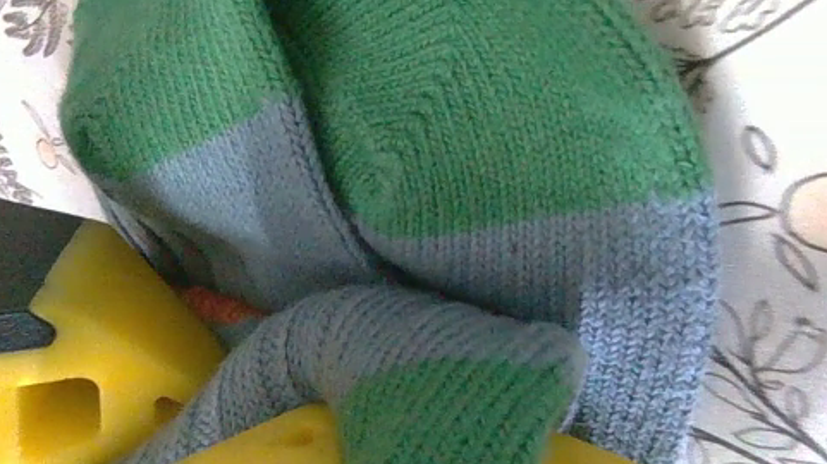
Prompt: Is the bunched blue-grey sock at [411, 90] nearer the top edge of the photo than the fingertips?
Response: Yes.

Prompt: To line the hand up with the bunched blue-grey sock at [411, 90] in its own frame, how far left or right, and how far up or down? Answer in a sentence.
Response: Move the gripper 0.1 inches right and 1.8 inches up.

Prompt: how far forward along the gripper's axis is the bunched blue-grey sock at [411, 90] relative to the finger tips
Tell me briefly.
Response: About 0.4 inches along the axis.

